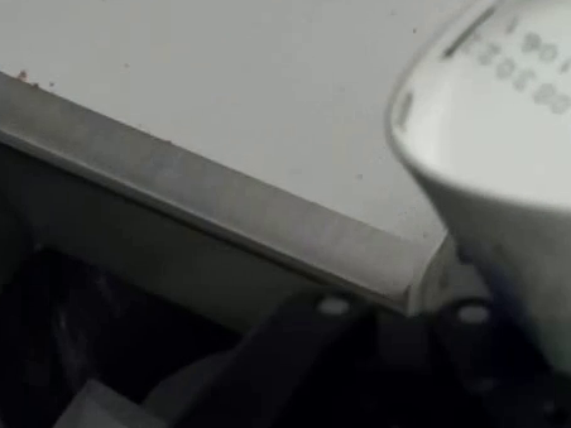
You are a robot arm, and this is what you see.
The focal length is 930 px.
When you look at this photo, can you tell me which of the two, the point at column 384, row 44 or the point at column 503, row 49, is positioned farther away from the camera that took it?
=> the point at column 384, row 44
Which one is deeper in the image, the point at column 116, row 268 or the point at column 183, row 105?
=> the point at column 116, row 268
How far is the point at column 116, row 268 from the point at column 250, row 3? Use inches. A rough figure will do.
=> 4 in
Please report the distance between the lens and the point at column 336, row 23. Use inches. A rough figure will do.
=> 11 in
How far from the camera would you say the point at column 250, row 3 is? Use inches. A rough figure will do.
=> 11 in
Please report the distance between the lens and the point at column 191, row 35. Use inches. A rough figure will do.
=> 11 in
